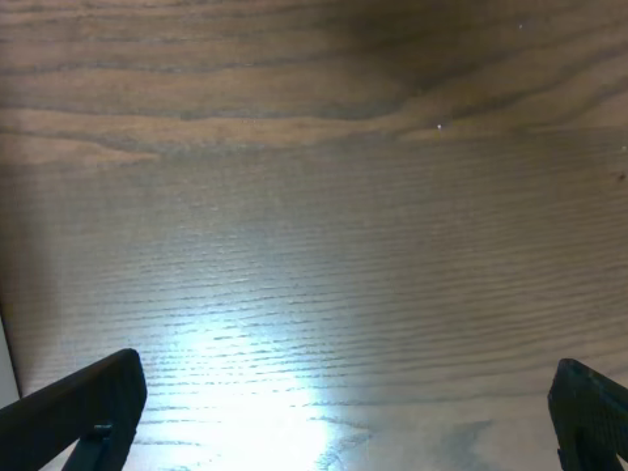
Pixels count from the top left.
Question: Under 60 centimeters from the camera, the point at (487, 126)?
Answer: yes

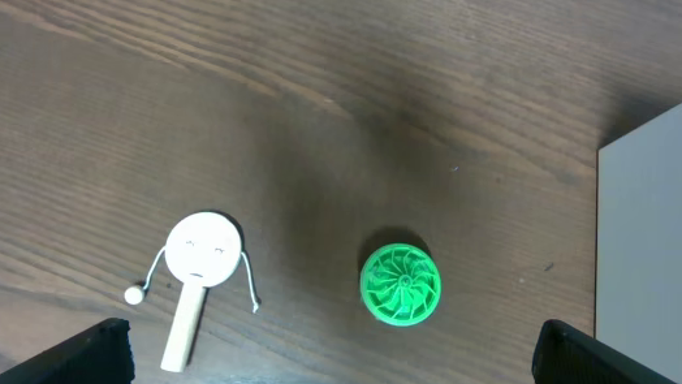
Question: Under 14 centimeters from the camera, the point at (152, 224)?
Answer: no

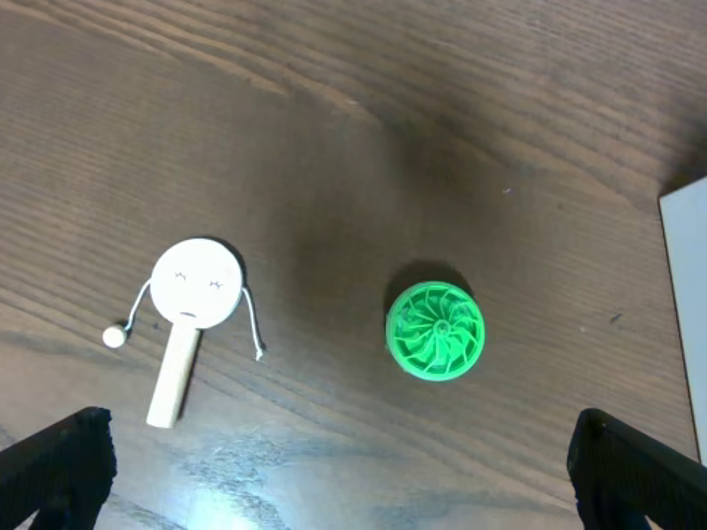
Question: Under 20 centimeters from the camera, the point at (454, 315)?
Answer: no

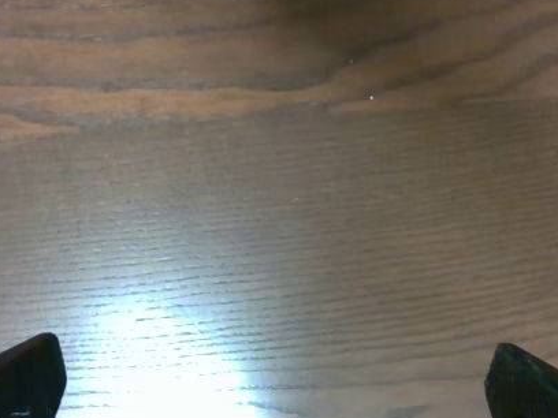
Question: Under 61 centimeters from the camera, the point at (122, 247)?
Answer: yes

